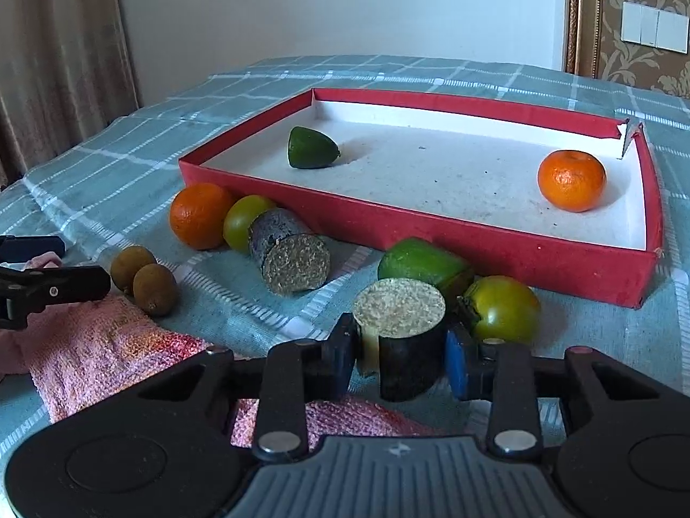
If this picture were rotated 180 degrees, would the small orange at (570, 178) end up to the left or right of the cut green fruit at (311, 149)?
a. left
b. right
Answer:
a.
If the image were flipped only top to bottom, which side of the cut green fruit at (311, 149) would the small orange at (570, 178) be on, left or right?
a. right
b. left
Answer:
a.
